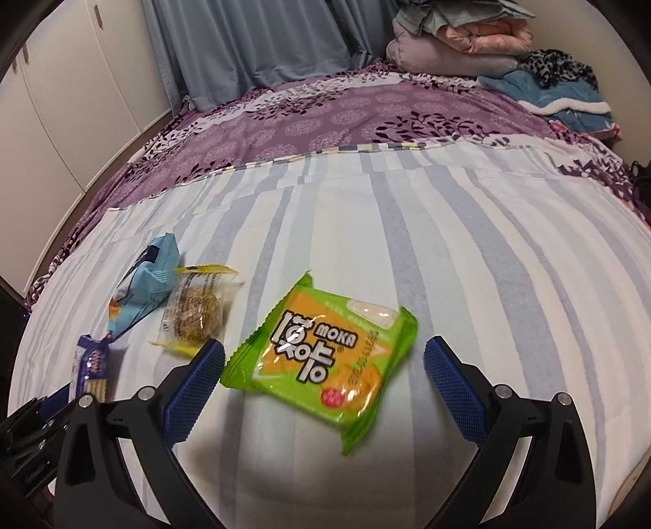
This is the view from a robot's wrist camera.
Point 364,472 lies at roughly 3 inches from the camera.
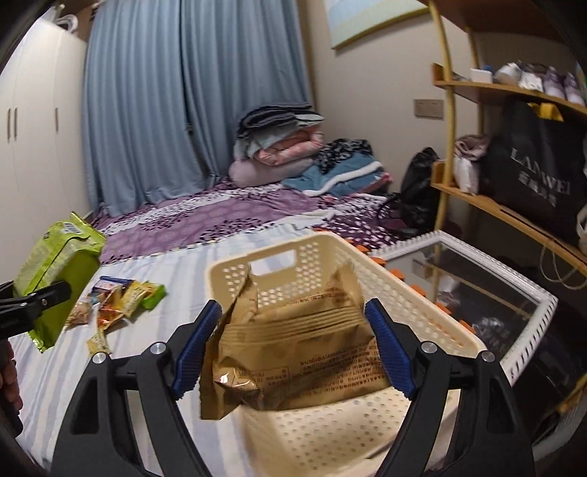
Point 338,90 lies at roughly 51 inches from the camera.
